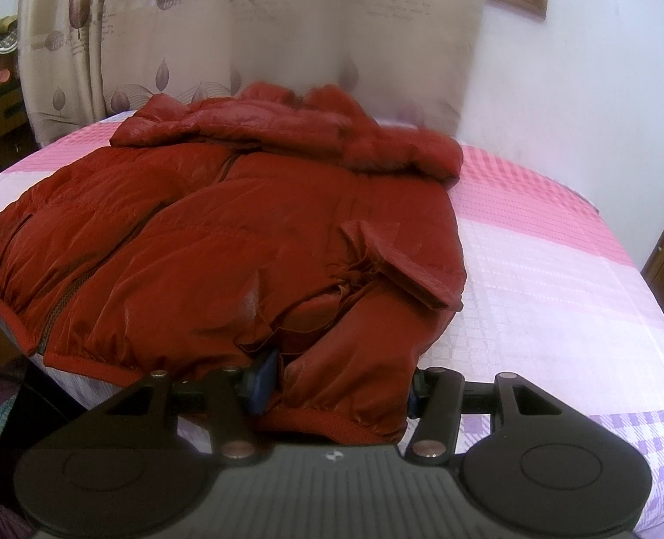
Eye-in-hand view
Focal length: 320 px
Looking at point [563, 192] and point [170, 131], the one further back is point [563, 192].
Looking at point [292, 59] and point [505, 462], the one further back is point [292, 59].
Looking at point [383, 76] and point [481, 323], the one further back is point [383, 76].
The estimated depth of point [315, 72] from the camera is 57.9 cm.
